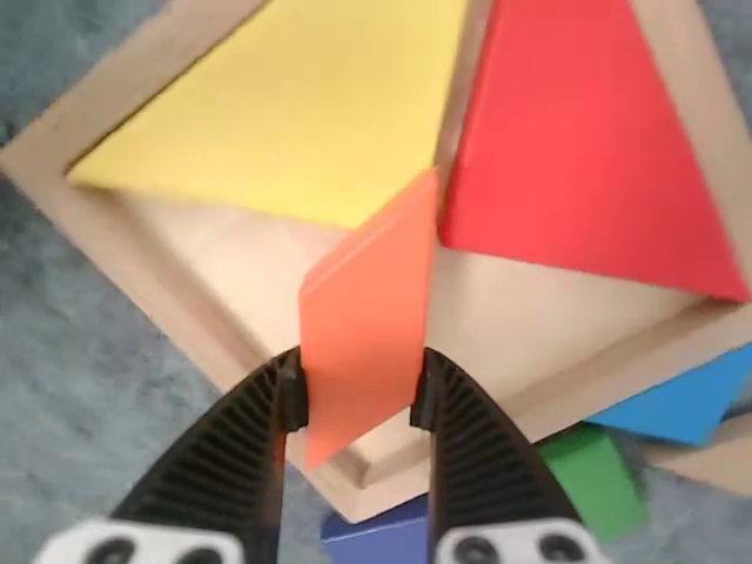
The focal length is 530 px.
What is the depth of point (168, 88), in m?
0.098
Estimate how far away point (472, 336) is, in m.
0.127
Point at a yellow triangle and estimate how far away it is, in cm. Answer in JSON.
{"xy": [294, 105], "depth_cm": 9.8}
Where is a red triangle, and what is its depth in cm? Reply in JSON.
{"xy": [577, 153], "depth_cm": 10.1}
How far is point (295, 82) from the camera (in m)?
0.096
